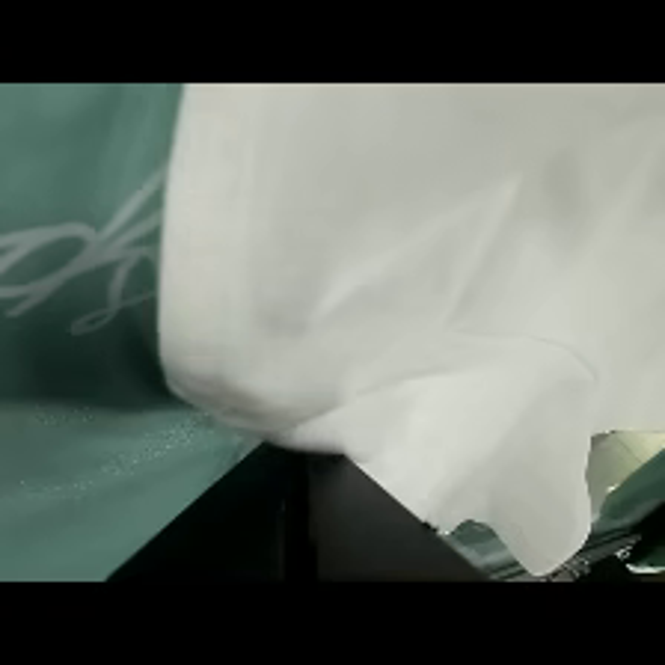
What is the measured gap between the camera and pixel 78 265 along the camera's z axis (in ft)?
0.343

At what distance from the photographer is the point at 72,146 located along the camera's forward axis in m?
0.092

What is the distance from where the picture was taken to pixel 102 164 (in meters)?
0.095

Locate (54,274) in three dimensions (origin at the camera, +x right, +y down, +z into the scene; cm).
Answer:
(-3.7, -1.0, 10.4)

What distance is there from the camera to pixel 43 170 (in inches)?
3.61

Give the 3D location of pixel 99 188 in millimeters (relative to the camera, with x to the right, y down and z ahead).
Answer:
(-29, -21, 97)

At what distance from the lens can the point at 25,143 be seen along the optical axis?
0.290 ft

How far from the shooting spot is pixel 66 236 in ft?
0.329

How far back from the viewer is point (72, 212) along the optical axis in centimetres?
9.8

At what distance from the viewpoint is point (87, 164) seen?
9.4 centimetres

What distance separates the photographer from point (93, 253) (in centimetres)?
10.4
